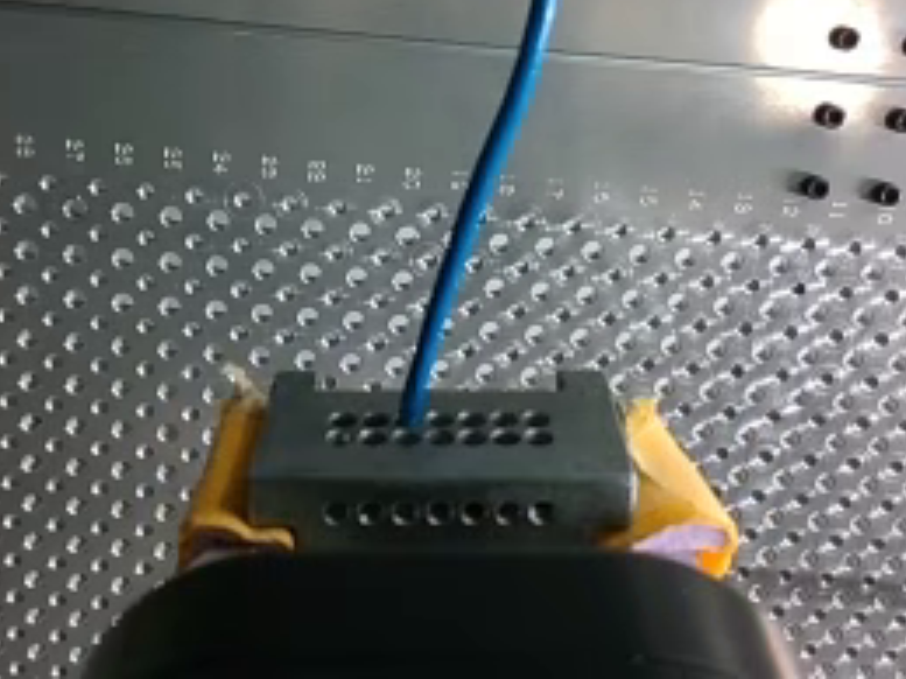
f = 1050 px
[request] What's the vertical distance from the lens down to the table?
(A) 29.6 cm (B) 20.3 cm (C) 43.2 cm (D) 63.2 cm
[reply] C
